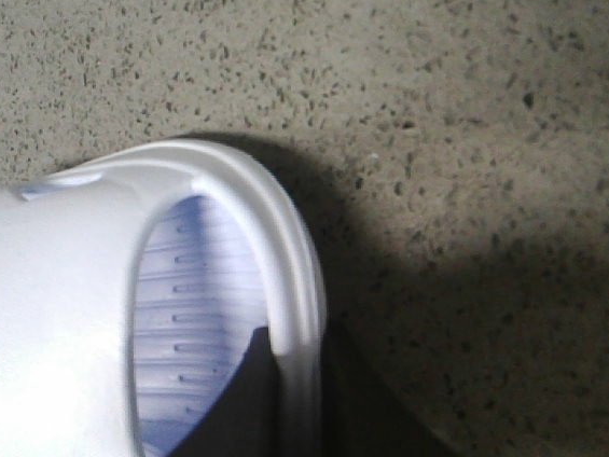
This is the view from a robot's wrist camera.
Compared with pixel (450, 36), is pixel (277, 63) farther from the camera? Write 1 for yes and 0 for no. 1
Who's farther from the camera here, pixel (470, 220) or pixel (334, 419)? Pixel (470, 220).
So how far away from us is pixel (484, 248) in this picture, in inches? 4.6 in.
